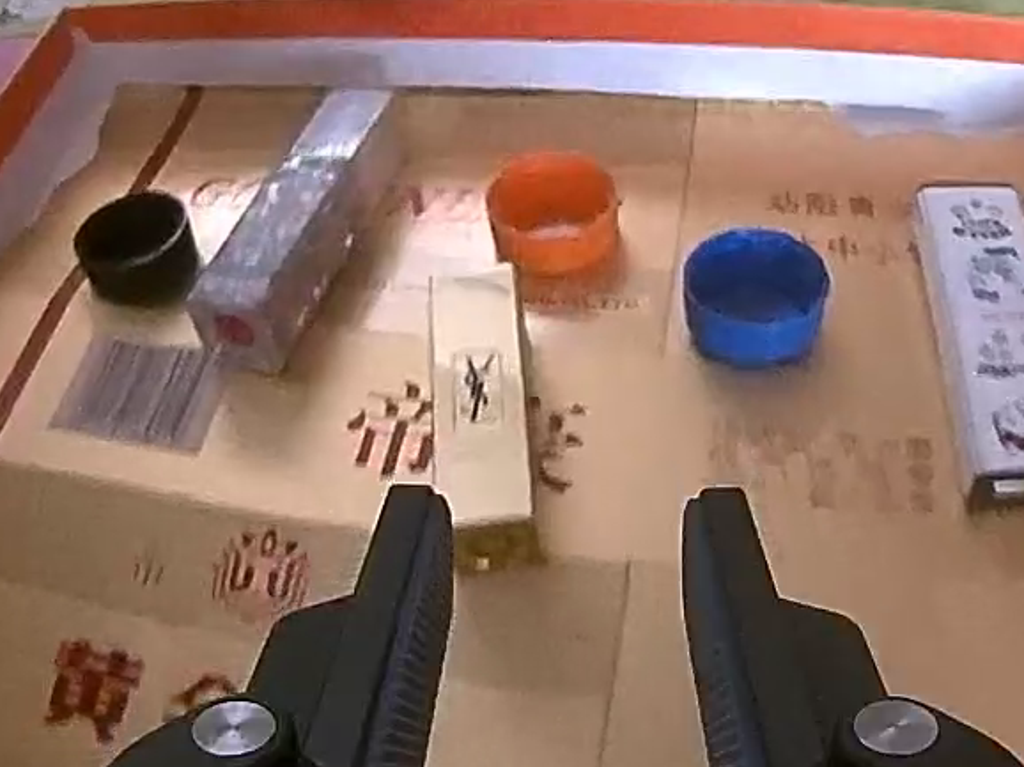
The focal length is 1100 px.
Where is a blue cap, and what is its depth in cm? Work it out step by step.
Position in the image: (757, 289)
Edge pixels: (684, 297), (826, 297)
Size in the image = 826 − 684 = 142 px
Real size ≈ 3.0 cm
Depth = focal length × real size / size in the image = 1100 × 3.0 / 142 = 23.2 cm
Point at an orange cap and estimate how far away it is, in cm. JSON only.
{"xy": [551, 201], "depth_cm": 25.8}
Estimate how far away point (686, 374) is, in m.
0.224
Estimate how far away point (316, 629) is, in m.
0.094
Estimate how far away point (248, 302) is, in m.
0.223
